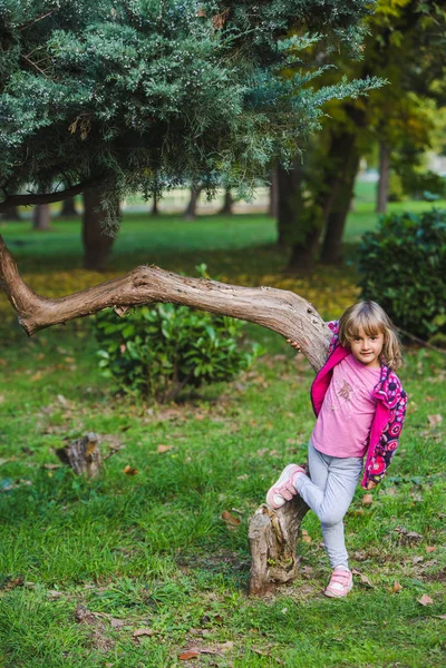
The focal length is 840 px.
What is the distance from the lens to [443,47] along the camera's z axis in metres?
8.22

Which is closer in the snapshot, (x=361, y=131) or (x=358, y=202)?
(x=361, y=131)

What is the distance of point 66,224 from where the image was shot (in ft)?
122

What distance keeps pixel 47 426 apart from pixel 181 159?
4.14 m

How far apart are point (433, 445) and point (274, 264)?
1234cm

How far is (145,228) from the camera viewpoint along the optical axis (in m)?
33.4

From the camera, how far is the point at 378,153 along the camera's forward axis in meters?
30.2

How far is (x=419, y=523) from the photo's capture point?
15.3ft

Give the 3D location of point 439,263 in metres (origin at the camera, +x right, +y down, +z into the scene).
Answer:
(2.35, -0.77, 9.14)

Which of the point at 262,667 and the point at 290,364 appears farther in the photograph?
the point at 290,364

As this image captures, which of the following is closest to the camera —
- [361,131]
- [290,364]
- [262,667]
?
[262,667]

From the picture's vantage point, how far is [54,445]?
22.4ft

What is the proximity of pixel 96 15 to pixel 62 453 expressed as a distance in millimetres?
3155

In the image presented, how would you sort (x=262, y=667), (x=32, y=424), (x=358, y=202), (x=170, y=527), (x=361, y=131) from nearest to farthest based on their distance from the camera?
(x=262, y=667)
(x=170, y=527)
(x=32, y=424)
(x=361, y=131)
(x=358, y=202)

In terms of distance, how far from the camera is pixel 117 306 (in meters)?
4.16

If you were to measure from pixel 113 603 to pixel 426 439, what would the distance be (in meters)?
2.96

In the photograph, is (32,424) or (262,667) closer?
(262,667)

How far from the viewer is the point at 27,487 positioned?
5.67 metres

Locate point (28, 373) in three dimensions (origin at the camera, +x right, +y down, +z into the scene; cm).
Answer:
(-219, 45, 948)

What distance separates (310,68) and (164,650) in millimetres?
2965

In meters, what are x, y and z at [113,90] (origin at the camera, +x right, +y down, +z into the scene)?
(-0.46, -1.01, 3.50)

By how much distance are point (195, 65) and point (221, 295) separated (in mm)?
1122

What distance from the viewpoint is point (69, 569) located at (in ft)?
14.3
